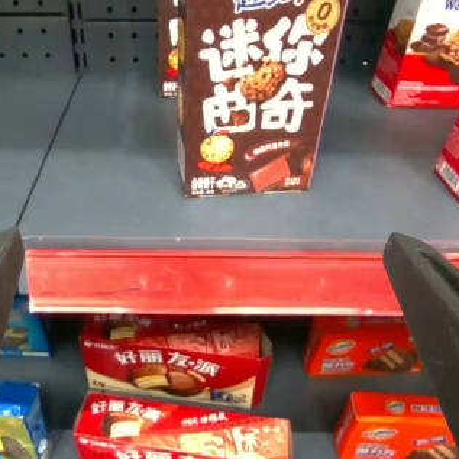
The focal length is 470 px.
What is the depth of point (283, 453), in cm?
49.5
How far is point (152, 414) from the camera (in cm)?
52.6
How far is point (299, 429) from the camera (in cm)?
61.6
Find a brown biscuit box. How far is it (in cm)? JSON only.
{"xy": [257, 45], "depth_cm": 26.2}
